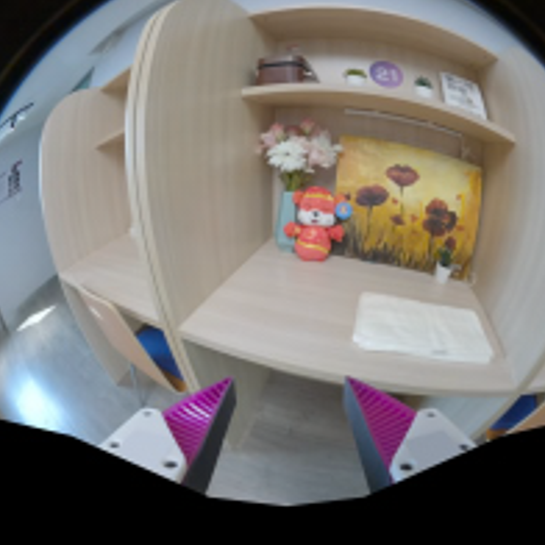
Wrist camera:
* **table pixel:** x=268, y=323
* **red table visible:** NO
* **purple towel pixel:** Not in the image
